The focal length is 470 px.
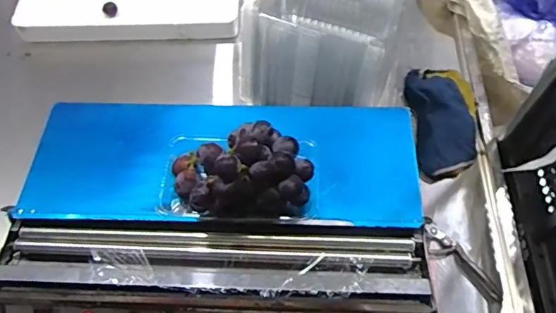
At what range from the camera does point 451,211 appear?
0.744 m

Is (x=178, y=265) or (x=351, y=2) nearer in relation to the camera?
(x=178, y=265)

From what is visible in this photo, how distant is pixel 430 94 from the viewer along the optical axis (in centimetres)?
81.4

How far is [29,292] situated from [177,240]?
16.8cm

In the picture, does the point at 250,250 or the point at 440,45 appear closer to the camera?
the point at 250,250

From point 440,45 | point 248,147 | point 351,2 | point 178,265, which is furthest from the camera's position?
point 440,45

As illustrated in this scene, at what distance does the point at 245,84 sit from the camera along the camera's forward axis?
75.0cm

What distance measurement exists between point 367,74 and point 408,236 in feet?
0.760

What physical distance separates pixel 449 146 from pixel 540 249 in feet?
0.663

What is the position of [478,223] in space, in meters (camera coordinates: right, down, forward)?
(0.375, 0.125, 0.884)

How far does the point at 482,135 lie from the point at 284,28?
397 mm

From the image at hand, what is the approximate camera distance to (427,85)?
83.2 cm

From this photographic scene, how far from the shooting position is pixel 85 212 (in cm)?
56.4

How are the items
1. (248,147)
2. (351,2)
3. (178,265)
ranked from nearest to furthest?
1. (248,147)
2. (178,265)
3. (351,2)

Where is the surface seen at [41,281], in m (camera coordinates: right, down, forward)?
(-0.264, 0.140, 0.528)

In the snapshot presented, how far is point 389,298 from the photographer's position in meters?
0.505

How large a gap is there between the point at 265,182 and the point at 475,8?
65.0cm

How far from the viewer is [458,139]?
77.9cm

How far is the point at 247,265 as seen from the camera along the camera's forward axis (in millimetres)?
541

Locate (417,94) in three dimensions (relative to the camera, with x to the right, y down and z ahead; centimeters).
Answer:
(24.7, -11.1, 84.1)

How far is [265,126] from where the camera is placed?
1.705 feet

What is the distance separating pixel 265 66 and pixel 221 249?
0.299 metres

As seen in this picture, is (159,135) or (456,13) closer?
(159,135)
